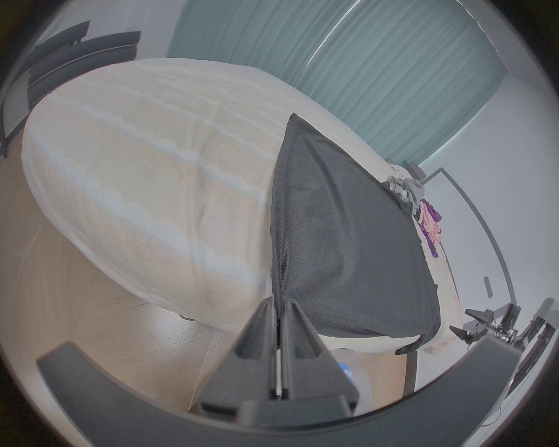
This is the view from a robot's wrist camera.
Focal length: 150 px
Measured from the camera, the spot at pixel column 340, row 206 is twenty-two centimetres away.
The spot at pixel column 150, row 180 is at a depth of ten centimetres.
The image puts the spot at pixel column 384, row 146 at a depth of one hundred forty-two centimetres.
The distance from the camera to the spot at pixel column 211, row 193 comes out to thirteen centimetres.
For the spot at pixel column 284, row 214 versus the spot at pixel column 240, row 104, the deeper object is the spot at pixel column 240, row 104.
